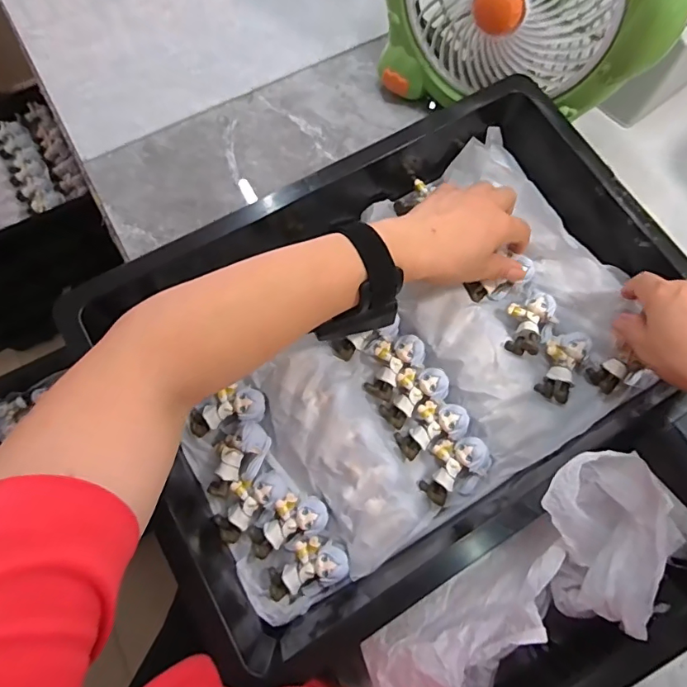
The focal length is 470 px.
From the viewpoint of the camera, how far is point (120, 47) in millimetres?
484

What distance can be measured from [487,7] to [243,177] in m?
0.260

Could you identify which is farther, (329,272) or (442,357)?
(442,357)

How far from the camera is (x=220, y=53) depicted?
1.646 feet

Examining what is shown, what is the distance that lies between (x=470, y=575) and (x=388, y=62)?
467 mm

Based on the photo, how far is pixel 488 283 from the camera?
41.9 centimetres

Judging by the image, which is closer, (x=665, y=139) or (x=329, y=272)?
(x=329, y=272)

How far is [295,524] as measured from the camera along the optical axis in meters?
0.366

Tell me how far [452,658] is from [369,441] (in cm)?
15.5

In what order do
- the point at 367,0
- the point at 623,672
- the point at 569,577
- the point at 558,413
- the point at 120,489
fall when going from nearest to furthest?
the point at 120,489 → the point at 623,672 → the point at 569,577 → the point at 558,413 → the point at 367,0

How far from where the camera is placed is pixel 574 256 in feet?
1.359

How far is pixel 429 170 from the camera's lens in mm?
447

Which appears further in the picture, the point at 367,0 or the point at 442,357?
the point at 367,0

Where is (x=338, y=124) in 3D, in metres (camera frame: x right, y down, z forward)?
(-0.006, -0.230, 0.492)

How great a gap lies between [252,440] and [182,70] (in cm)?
39.6

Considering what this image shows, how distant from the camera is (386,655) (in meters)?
0.293

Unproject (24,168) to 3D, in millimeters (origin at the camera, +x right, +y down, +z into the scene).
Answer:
(-677, -372, 994)

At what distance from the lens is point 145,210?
465 millimetres

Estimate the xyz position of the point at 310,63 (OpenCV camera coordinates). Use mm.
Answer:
(-36, -309, 516)

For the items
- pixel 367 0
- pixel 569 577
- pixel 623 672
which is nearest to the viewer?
pixel 623 672

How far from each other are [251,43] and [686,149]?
484mm

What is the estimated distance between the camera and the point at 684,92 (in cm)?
51.9

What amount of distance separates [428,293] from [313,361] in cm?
12.1
